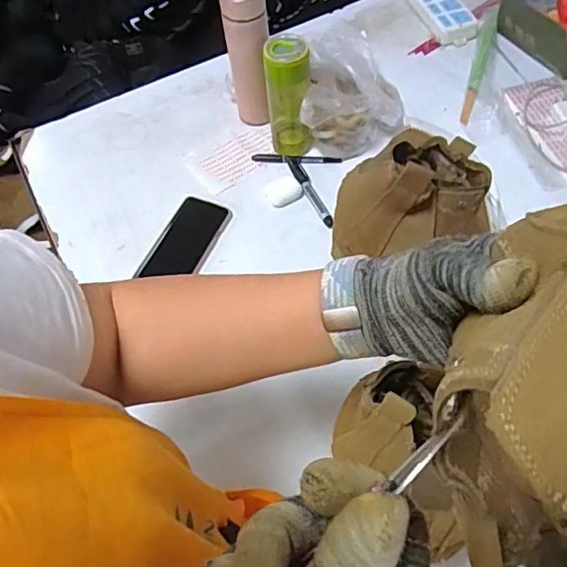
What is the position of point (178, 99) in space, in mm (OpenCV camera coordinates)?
(-192, -337, 980)

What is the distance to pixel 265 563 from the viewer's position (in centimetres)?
17.9

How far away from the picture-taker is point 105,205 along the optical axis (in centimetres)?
85.9

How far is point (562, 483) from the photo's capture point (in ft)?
0.558

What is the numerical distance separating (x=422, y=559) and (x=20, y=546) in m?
0.141

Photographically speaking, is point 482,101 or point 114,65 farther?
point 114,65

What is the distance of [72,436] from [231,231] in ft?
1.900

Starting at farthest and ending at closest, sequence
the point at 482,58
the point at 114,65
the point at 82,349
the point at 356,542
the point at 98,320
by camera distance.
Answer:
1. the point at 114,65
2. the point at 482,58
3. the point at 98,320
4. the point at 82,349
5. the point at 356,542

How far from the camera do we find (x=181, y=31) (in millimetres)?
1699

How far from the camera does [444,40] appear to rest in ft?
3.305

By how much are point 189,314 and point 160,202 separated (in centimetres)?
52.7

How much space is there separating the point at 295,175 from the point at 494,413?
0.705 metres

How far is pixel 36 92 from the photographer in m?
1.580

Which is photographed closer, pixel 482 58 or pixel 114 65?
pixel 482 58

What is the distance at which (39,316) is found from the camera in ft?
0.991

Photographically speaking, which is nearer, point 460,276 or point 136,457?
point 460,276

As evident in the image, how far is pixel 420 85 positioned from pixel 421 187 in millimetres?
593

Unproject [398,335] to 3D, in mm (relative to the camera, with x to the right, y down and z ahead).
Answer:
(67, 29, 317)

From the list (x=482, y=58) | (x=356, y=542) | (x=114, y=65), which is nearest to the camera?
(x=356, y=542)

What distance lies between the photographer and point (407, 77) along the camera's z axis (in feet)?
3.238

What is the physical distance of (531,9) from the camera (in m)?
0.903

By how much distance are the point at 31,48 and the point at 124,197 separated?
39.75 inches

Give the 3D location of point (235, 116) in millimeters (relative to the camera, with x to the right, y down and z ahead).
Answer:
(-87, -299, 960)
